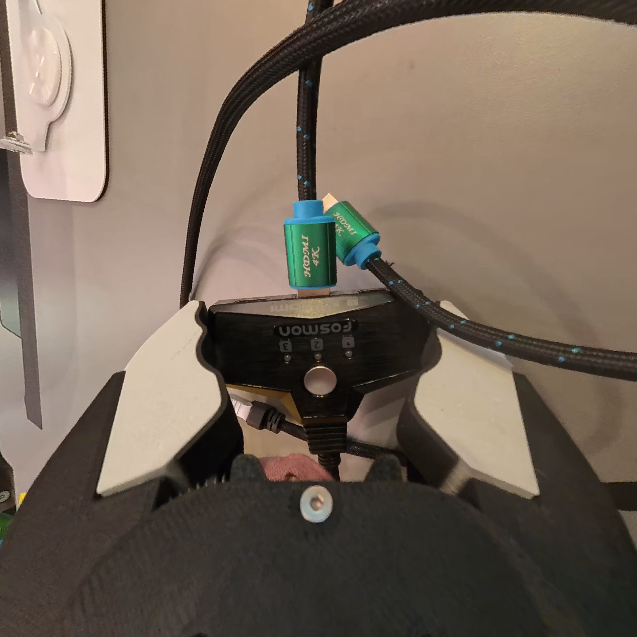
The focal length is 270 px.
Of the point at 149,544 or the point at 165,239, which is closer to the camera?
the point at 149,544

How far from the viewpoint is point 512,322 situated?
0.126m

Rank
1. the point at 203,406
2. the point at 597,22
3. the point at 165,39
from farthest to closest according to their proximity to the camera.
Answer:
the point at 165,39, the point at 597,22, the point at 203,406

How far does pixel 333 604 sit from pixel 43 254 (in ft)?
1.476

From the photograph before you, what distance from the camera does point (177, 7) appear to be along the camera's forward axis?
18.6cm

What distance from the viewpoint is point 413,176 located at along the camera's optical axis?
0.137 m

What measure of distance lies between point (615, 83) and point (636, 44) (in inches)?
0.49

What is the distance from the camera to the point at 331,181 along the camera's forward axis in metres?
0.155

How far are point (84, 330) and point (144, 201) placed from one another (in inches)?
7.02

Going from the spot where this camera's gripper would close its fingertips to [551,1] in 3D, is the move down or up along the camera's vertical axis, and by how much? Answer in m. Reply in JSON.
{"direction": "up", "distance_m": 0.049}

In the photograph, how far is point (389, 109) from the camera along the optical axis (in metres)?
0.137

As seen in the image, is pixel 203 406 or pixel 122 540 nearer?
pixel 122 540

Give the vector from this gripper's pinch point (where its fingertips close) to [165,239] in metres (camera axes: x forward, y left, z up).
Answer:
(0.081, 0.128, 0.056)

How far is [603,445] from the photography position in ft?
0.384

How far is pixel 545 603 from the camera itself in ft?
0.126

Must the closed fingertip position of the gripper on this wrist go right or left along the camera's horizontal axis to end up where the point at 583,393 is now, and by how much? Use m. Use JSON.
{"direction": "right", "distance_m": 0.117}

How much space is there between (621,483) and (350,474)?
0.129m

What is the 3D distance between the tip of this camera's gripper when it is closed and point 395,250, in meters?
0.049

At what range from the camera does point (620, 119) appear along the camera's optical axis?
10.2cm

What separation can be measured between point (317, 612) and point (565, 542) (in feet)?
0.148

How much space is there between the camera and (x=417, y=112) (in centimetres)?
13.2

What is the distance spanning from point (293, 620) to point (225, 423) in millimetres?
42

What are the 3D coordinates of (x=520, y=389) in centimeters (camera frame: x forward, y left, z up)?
(7.6, -5.7, -2.0)

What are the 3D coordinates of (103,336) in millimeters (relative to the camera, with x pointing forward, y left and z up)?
(286, 230, -19)

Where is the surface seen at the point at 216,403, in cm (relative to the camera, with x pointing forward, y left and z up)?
(7.2, 2.8, -2.3)

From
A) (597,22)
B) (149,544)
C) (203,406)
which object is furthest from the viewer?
(597,22)

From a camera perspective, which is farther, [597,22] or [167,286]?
[167,286]
